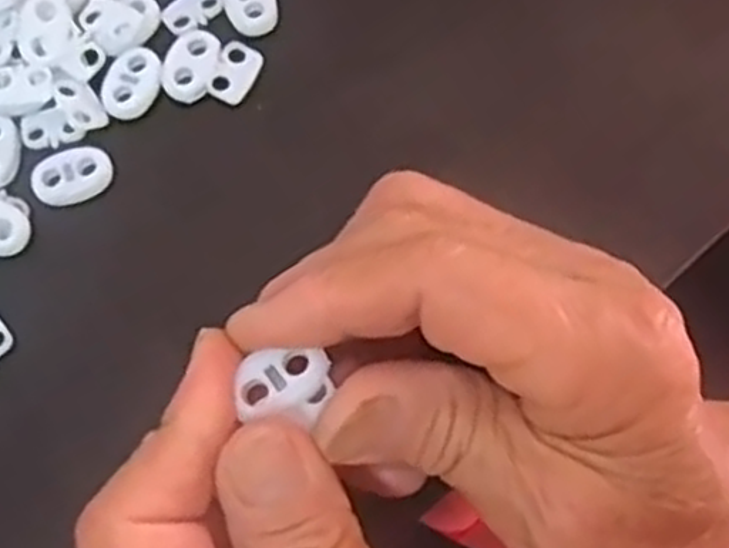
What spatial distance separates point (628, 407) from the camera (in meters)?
0.18

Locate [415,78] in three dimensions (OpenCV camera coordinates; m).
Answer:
(0.015, -0.058, 0.292)

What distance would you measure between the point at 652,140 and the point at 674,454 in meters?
0.13

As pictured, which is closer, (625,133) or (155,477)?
(155,477)

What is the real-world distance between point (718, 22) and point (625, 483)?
16.8cm

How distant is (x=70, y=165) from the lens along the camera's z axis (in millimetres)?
282

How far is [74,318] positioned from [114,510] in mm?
107

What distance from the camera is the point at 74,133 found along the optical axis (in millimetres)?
287

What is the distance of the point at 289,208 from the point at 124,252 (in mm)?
49

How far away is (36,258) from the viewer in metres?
0.28

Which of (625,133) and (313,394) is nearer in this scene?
(313,394)

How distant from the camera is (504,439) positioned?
197mm

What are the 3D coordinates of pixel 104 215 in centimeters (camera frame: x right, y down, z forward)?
(-7.5, -1.7, 28.5)

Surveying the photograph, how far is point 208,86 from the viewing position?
11.41 inches

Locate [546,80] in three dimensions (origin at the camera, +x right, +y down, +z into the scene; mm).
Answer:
(54, -58, 291)

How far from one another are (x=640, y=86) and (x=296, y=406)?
0.16 metres

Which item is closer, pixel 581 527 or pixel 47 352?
pixel 581 527

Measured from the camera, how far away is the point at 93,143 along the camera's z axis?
11.25 inches

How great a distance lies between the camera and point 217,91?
290 millimetres

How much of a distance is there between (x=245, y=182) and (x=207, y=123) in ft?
0.07

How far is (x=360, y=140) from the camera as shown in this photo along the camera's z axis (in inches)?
11.36
